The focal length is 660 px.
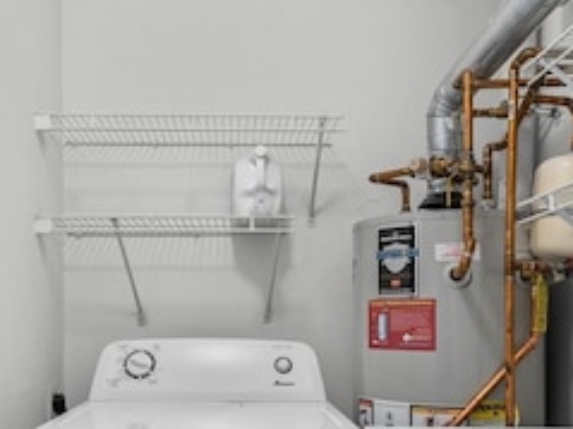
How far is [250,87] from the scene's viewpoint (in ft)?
8.51

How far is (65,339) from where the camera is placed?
7.85 feet

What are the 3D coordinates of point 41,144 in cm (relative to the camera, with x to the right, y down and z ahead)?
(-83, -22, 225)

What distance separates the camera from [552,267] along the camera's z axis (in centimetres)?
192

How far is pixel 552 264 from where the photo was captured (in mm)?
1904

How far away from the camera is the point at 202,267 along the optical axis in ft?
8.17

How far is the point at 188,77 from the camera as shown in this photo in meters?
2.58

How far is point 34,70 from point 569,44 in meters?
1.59

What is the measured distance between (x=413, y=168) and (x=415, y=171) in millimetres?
11

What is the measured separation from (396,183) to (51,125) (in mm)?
1207

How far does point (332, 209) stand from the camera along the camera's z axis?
2.58 metres

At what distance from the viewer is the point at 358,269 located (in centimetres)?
227

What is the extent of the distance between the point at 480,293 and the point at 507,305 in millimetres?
93

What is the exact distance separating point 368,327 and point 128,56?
4.43 ft

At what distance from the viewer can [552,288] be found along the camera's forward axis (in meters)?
2.29

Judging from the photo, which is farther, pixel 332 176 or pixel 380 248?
pixel 332 176

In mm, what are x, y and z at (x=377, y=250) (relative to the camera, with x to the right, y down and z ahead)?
(290, 129, 2153)

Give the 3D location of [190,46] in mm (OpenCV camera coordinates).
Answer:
(-368, -606, 2600)

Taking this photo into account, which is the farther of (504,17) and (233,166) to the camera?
(233,166)

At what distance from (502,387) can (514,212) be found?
531 mm

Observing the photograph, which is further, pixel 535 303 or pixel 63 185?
pixel 63 185
